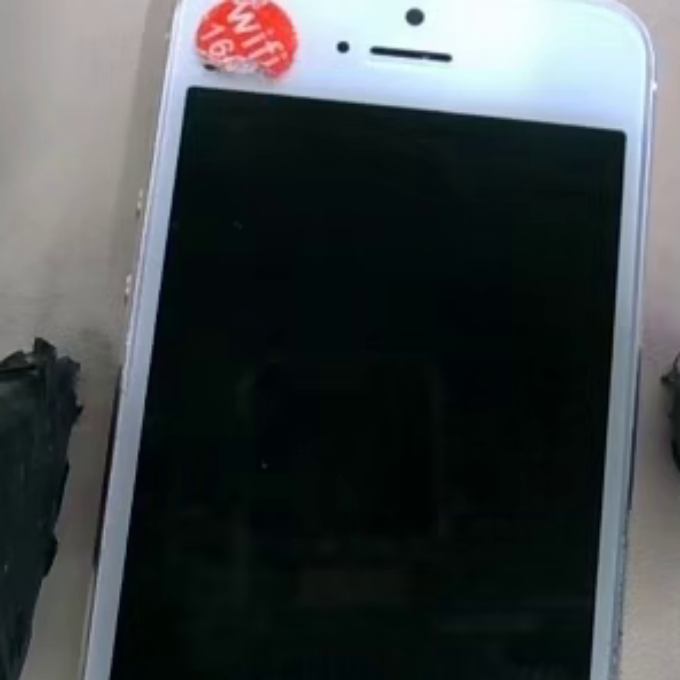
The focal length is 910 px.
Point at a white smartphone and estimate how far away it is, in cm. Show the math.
Position in the image: (377, 465)
Edge pixels: (118, 416), (633, 449)
Size in the image = √((633 − 118)² + (449 − 416)²) = 516 px
Physical size ≈ 5.6 cm
Distance = focal length × physical size / size in the image = 910 × 5.6 / 516 = 9.9 cm
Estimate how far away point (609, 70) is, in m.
0.105
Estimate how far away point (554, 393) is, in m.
0.098
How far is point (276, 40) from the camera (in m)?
0.105
